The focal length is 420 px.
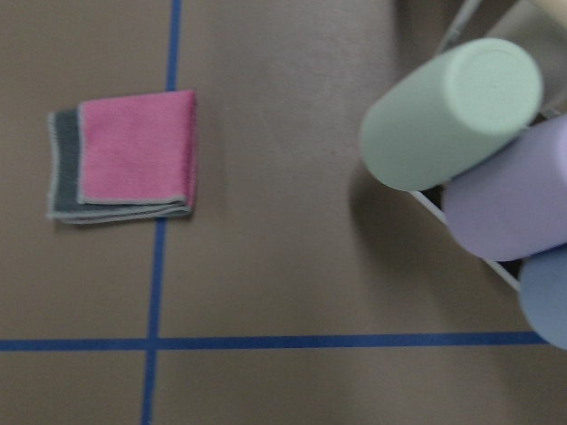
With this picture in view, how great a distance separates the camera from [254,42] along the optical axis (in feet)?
1.29

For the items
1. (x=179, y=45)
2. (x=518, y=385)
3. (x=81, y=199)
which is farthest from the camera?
(x=179, y=45)

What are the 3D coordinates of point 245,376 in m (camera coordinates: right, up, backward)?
(-0.031, -0.134, -0.342)

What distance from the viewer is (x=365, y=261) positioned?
1.149 ft

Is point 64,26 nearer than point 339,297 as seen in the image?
No

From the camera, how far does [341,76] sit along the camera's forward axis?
0.38 metres

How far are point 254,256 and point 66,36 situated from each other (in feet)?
0.96

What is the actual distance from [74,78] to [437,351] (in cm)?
41.3

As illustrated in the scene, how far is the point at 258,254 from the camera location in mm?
356

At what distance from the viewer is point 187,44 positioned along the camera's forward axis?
1.311ft

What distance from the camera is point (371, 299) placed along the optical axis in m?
0.35

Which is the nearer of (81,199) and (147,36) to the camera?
(81,199)

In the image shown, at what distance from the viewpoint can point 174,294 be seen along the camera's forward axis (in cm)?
35.4

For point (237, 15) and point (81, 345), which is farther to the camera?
point (237, 15)

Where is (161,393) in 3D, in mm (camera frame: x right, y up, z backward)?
(-99, -148, -341)

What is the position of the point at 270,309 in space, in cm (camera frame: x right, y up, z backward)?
(-1.1, -8.1, -34.9)

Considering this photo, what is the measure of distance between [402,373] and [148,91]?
336 mm

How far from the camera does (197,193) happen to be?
0.37 m

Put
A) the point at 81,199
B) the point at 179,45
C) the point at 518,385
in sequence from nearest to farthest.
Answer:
the point at 518,385 → the point at 81,199 → the point at 179,45

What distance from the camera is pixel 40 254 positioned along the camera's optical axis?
14.60 inches

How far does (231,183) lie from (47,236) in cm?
17.0

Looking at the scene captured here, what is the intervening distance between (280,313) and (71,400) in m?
0.19

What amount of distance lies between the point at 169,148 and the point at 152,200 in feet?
0.16
